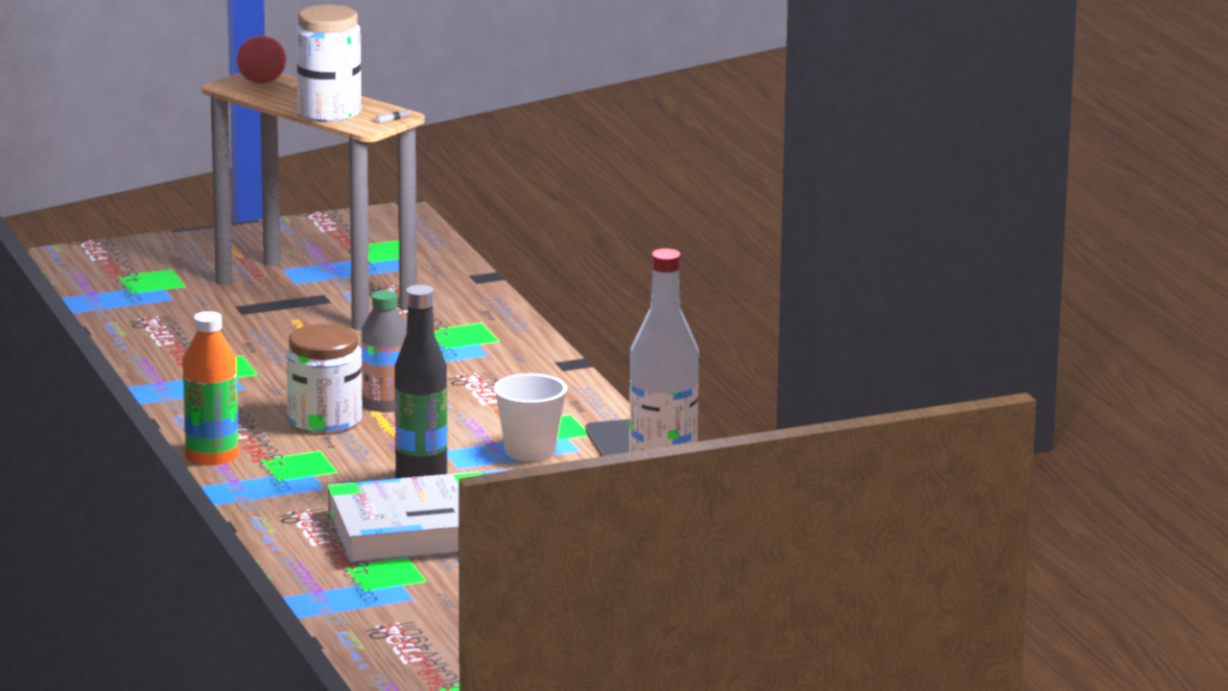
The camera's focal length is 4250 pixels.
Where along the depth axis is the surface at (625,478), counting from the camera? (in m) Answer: 3.92
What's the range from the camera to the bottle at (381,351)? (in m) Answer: 5.01
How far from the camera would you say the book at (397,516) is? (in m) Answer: 4.69
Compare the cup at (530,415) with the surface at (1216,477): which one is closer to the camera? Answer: cup at (530,415)
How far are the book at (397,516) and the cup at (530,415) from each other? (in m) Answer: 0.26
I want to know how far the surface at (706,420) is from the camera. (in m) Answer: 7.30
